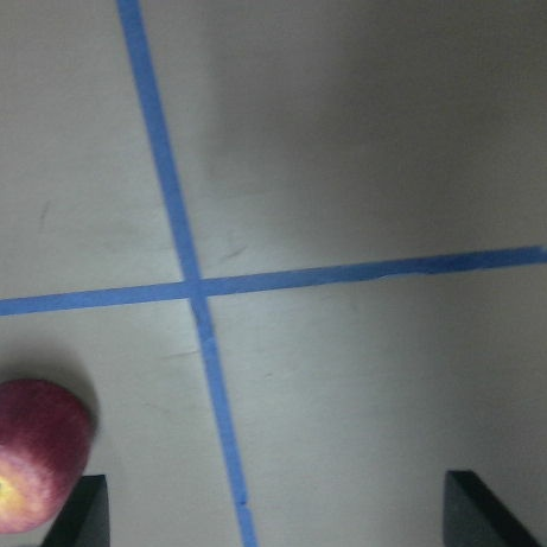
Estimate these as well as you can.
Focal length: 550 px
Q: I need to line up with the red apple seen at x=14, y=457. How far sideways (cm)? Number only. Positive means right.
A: -12.9
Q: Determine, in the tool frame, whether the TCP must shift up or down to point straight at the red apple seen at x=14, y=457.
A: down
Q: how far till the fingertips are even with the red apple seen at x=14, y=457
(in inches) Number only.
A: 5.1
